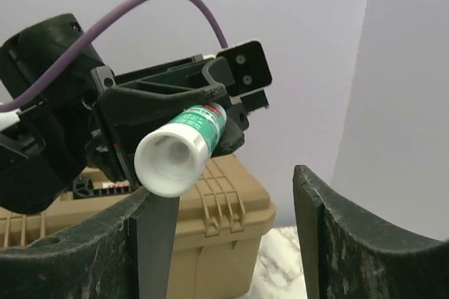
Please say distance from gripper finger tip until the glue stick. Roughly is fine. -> 5 centimetres
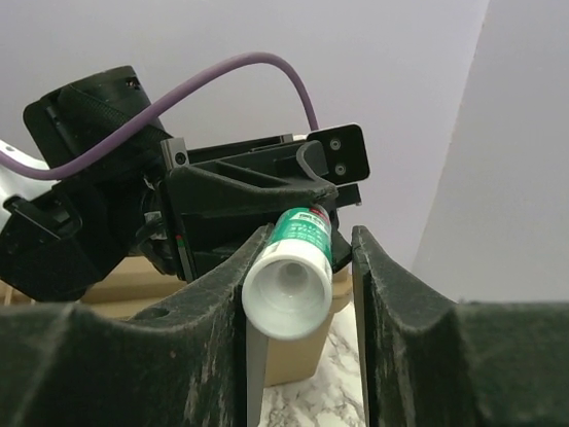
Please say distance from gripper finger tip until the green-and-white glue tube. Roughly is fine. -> 6 centimetres
